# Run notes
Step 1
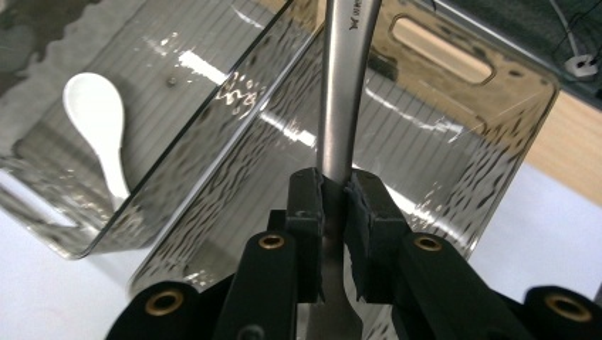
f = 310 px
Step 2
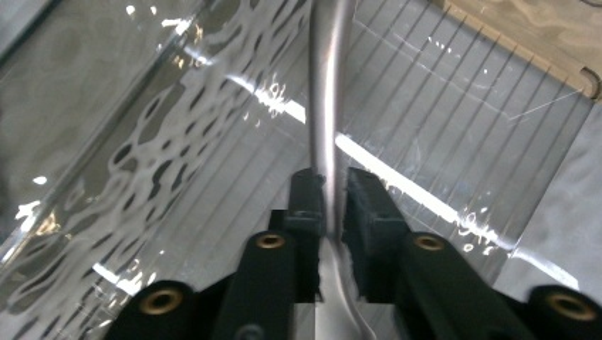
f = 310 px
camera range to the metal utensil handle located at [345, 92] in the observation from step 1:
8.4 centimeters
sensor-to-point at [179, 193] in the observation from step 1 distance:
23.9 centimeters
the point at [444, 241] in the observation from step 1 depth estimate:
7.0 centimeters
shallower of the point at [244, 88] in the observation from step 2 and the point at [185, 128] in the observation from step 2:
the point at [185, 128] in the observation from step 2
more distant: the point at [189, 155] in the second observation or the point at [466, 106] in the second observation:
the point at [466, 106] in the second observation
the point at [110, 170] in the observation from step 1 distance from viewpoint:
24.5 centimeters
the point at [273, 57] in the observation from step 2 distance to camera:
15.1 centimeters
